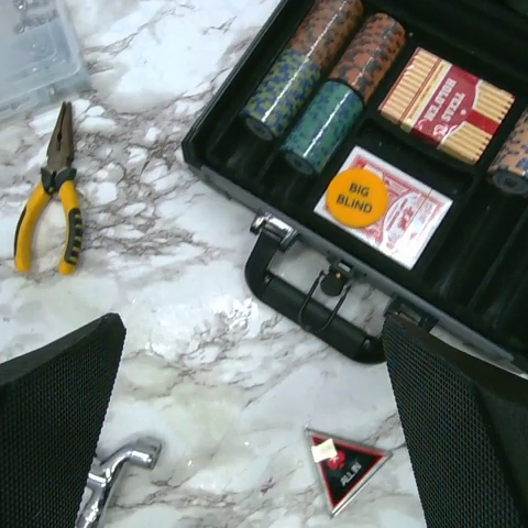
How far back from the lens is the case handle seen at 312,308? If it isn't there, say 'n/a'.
~344 mm
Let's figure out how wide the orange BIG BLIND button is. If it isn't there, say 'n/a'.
~49 mm
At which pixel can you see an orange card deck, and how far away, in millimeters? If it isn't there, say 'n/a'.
447,97, 353 mm
